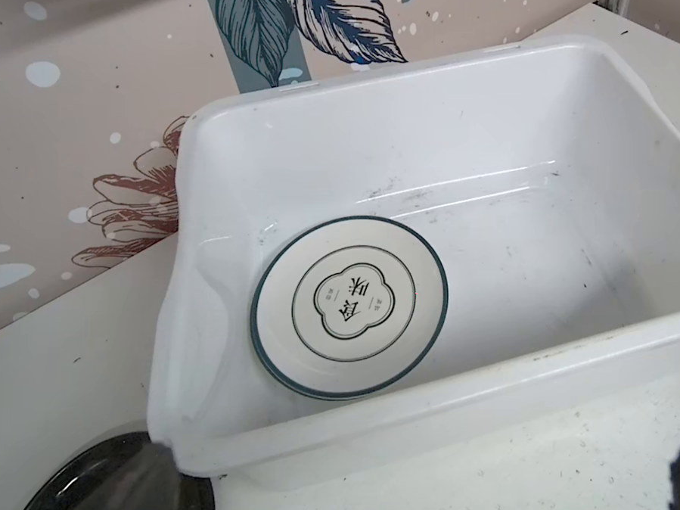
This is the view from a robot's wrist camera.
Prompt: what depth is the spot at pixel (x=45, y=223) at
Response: 54.8 cm

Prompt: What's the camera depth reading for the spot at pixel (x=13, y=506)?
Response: 47.1 cm

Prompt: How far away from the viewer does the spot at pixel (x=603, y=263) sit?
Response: 48.4 cm

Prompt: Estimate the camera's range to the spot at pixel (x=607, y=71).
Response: 45.0 cm

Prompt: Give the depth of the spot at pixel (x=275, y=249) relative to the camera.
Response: 56.7 cm

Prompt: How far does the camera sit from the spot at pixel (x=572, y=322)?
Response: 46.0 cm

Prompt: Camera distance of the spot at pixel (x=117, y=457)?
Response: 45.3 cm

